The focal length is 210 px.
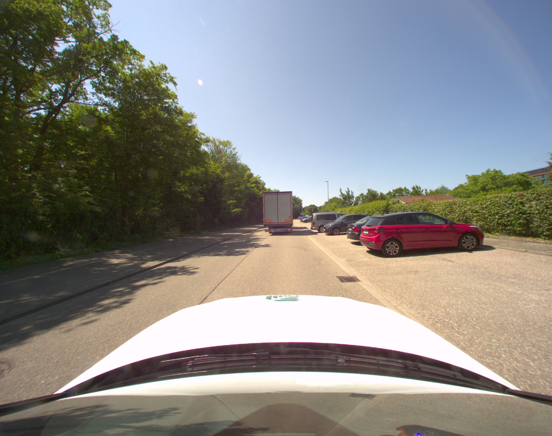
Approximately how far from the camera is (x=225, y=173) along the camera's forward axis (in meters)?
26.0

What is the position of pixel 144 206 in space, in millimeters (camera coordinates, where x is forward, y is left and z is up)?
(13591, 8936, 687)

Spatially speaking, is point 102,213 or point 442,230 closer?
point 442,230

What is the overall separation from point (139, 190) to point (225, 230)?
43.4ft

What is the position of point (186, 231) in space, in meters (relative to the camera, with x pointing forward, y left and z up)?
(22.21, 10.10, -1.61)

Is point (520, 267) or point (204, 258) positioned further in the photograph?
point (204, 258)

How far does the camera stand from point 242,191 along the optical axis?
38.8 metres

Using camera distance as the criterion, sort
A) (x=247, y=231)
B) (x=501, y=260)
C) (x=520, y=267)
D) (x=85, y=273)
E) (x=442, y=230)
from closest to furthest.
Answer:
(x=520, y=267) < (x=501, y=260) < (x=85, y=273) < (x=442, y=230) < (x=247, y=231)

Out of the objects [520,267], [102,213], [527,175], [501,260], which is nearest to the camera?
[520,267]

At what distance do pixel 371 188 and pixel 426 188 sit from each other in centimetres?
1594

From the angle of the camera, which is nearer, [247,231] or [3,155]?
[3,155]

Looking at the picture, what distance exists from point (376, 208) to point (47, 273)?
21481mm

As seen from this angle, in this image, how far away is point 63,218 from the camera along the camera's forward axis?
1060 cm

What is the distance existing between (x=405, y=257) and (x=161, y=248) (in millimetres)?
11269

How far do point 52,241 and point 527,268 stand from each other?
17069mm

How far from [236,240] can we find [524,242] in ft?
47.2

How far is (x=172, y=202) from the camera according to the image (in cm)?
2010

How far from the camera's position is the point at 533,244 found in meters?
6.98

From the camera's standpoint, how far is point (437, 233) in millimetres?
7090

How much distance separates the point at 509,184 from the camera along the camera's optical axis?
33117mm

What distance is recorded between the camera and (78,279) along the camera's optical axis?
18.3ft

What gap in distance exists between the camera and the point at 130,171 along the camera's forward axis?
45.0 feet

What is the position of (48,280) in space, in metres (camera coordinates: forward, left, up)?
(5.47, 6.13, -1.65)
